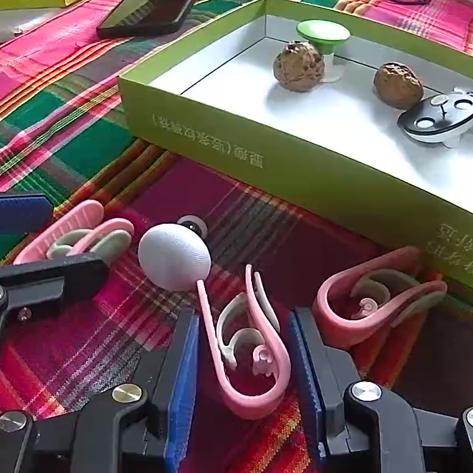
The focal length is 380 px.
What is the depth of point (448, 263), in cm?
13.0
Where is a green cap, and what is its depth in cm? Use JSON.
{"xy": [324, 34], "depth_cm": 20.3}
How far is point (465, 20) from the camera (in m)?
0.333
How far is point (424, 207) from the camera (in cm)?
12.0
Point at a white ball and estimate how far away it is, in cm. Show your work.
Pixel: (176, 259)
Opposite edges: (151, 228), (195, 284)
Apparent span = √((195 - 151)² + (284 - 228)²) = 71 px
Physical span ≈ 2.4 cm
Depth = focal length · physical span / apparent span = 380 · 2.4 / 71 = 12.8 cm
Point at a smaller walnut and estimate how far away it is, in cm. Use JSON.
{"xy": [297, 68], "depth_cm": 19.8}
